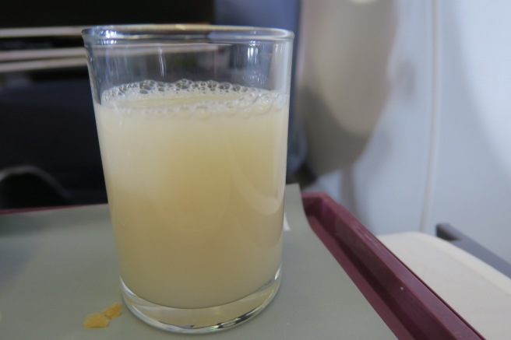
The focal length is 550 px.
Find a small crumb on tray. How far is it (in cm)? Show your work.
Pixel: (103, 317)
Opposite edges: (83, 326), (121, 306)
Span in the image = √((121 − 83)² + (326 − 306)²) = 43 px
Actual span ≈ 1.4 cm
Distance from the camera = focal length × actual span ÷ span in the image = 550 × 1.4 ÷ 43 = 17.9 cm
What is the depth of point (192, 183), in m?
0.165
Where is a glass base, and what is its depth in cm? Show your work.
Pixel: (202, 315)
Opposite edges: (136, 315), (269, 303)
Span in the image = √((269 − 136)² + (315 − 303)²) = 134 px
Actual span ≈ 4.4 cm
Distance from the camera = focal length × actual span ÷ span in the image = 550 × 4.4 ÷ 134 = 18.1 cm
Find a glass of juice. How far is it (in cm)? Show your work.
Pixel: (192, 165)
Opposite edges: (183, 25), (206, 331)
Span in the image = √((206 − 183)² + (331 − 25)²) = 307 px
Actual span ≈ 9.5 cm
Distance from the camera = focal length × actual span ÷ span in the image = 550 × 9.5 ÷ 307 = 17.0 cm
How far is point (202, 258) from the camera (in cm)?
17.4
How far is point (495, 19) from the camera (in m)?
0.222
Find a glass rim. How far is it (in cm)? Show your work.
Pixel: (185, 33)
Opposite edges: (82, 32), (294, 35)
Span in the image = √((294 − 82)² + (35 − 32)²) = 212 px
Actual span ≈ 6.0 cm
Distance from the camera = focal length × actual span ÷ span in the image = 550 × 6.0 ÷ 212 = 15.6 cm
